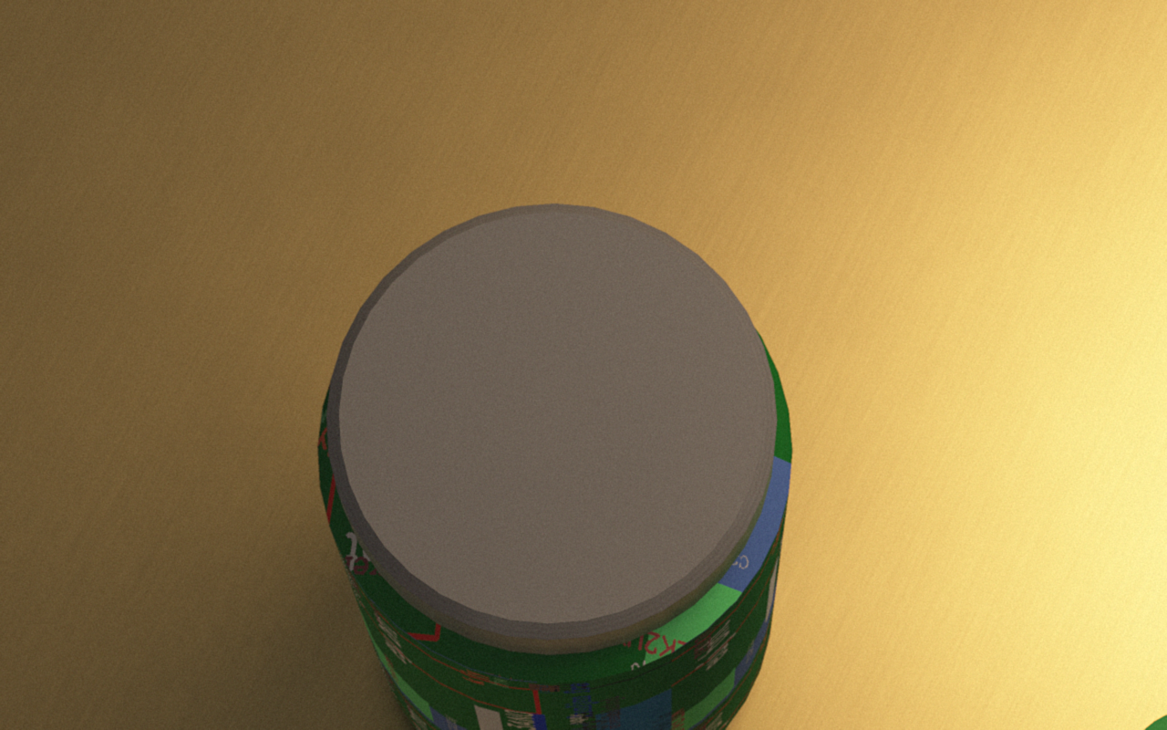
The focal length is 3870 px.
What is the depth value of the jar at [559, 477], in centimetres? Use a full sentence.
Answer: By my estimate, the jar at [559, 477] is 56.2 centimeters from the camera.
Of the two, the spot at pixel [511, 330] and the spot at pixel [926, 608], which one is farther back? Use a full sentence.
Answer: Of the spot at pixel [511, 330] and the spot at pixel [926, 608], the camera is farther from the spot at pixel [926, 608].
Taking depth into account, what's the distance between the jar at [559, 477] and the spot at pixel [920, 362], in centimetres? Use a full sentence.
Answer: Taking depth into account, the jar at [559, 477] and the spot at pixel [920, 362] are 15.8 centimeters apart.
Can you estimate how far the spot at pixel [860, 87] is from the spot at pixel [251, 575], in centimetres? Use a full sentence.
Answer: The segment joining the spot at pixel [251, 575] and the spot at pixel [860, 87] has a length of 14.4 centimeters.
